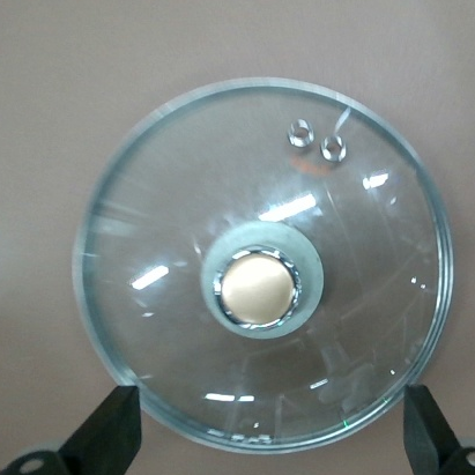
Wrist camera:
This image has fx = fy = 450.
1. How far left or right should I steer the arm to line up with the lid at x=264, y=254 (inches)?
0.4 inches to the left
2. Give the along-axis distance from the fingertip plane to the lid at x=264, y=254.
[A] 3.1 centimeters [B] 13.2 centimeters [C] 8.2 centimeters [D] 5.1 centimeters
[C] 8.2 centimeters
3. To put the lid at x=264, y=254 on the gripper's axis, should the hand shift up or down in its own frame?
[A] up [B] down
[A] up
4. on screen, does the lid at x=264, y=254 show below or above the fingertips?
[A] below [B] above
[B] above
